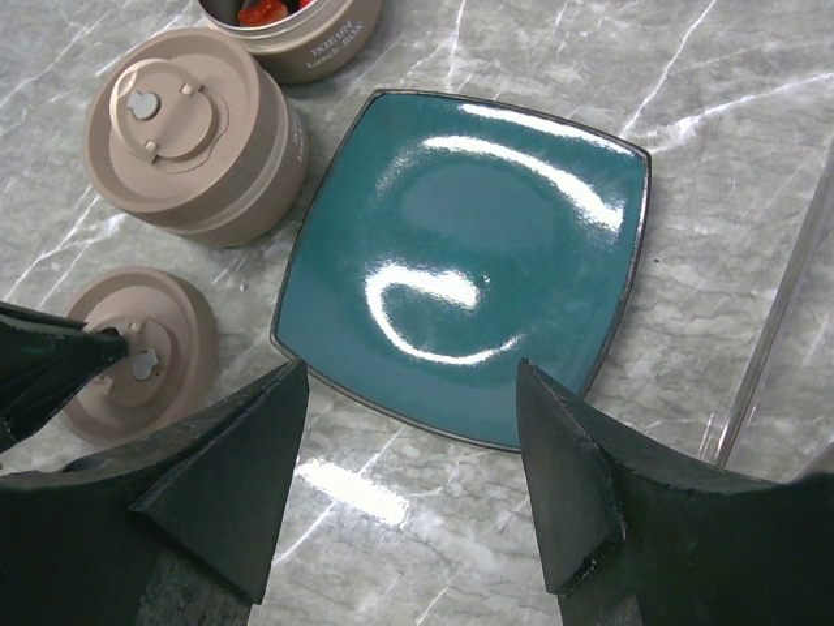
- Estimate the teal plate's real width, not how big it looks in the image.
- In reality, the teal plate is 19 centimetres wide.
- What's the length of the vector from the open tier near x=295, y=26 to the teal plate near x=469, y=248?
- The distance separating the open tier and the teal plate is roughly 17 centimetres.
